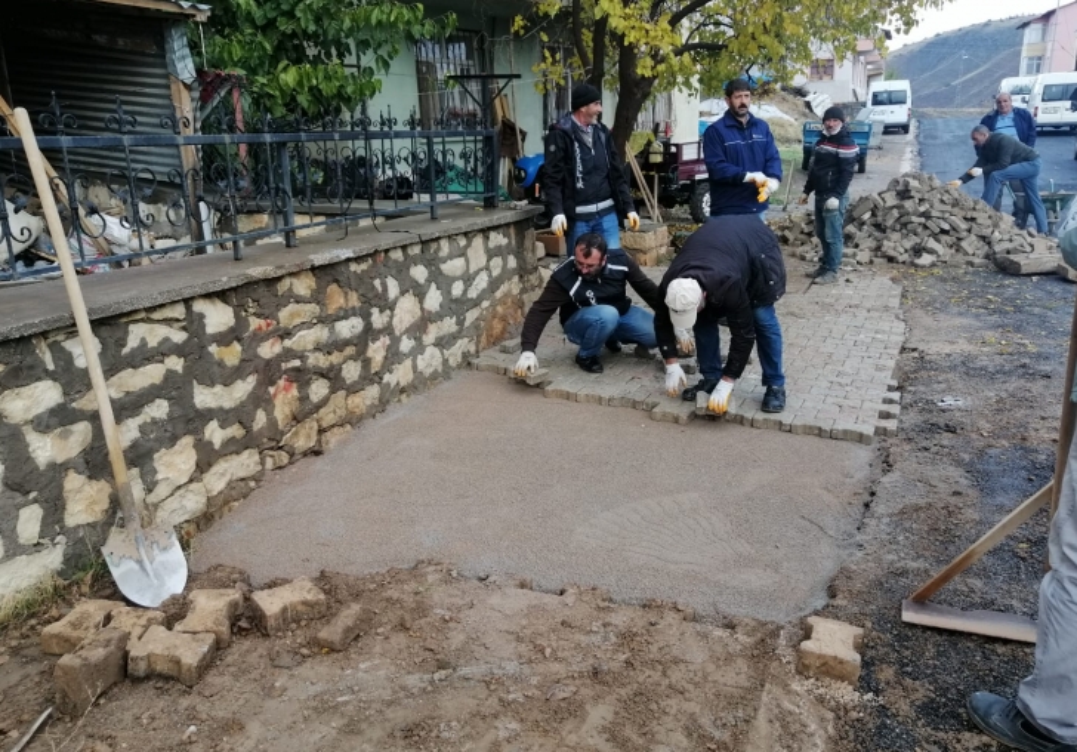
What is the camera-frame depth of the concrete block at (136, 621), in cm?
286.3
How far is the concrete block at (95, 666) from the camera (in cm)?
259.8
